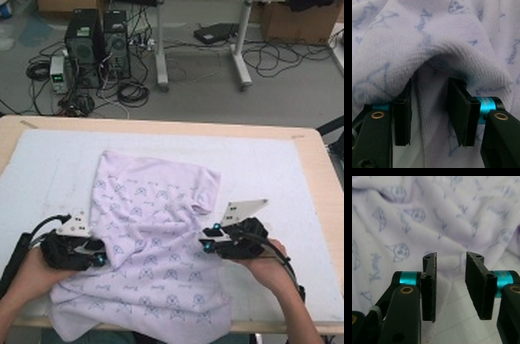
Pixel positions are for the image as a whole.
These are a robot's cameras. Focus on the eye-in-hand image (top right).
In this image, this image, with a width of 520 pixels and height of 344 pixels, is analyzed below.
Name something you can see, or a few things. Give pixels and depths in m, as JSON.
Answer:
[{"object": "cloth", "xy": [448, 45], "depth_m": 0.079}]

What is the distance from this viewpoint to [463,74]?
0.092 meters

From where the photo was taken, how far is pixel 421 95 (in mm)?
93

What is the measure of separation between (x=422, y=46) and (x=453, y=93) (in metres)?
0.032

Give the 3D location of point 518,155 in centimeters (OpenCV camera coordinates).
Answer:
(2.7, 2.4, 5.5)

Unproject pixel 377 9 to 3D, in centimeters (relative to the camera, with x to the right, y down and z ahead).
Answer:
(-4.8, -6.1, 11.9)

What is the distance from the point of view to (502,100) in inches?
3.97

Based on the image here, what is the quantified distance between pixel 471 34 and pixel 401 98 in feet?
0.197

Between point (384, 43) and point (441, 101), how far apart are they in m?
0.048

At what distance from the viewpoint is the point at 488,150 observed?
74 mm

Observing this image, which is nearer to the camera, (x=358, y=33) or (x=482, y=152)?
(x=482, y=152)

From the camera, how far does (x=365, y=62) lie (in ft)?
0.254

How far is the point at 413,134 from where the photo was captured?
0.103 metres

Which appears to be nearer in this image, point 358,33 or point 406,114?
point 406,114

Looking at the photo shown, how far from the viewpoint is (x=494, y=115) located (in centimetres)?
7.5

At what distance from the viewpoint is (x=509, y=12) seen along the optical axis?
16.4 cm

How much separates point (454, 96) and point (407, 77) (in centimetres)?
2.9

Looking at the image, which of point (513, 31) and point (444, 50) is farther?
point (513, 31)
